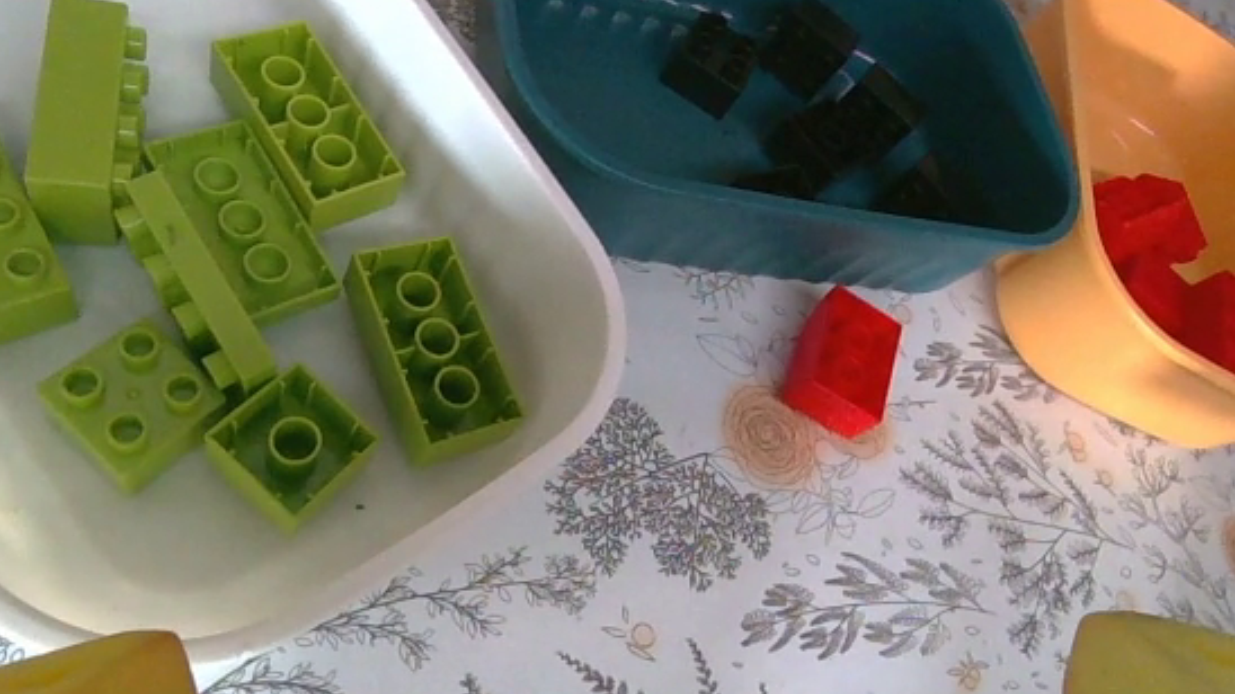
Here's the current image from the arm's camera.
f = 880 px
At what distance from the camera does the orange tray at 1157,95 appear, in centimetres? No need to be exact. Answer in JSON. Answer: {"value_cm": 50}
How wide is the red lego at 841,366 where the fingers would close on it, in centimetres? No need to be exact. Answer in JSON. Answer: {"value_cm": 4}
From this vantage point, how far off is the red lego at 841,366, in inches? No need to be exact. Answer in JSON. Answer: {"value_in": 13}
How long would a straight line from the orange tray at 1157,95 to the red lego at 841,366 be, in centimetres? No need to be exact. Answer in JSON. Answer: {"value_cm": 33}
